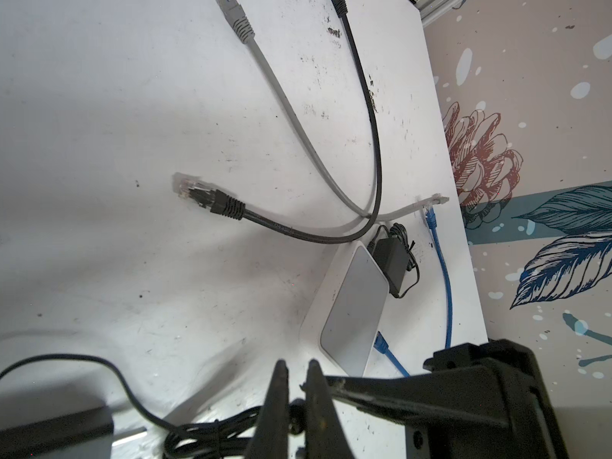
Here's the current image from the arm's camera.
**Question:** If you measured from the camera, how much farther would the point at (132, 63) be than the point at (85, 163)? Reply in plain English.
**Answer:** Something like 2.1cm.

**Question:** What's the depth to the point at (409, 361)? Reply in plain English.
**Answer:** About 33.2cm from the camera.

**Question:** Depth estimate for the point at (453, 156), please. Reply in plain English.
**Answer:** Roughly 60.8cm.

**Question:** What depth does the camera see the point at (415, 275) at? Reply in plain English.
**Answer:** 37.1cm from the camera.

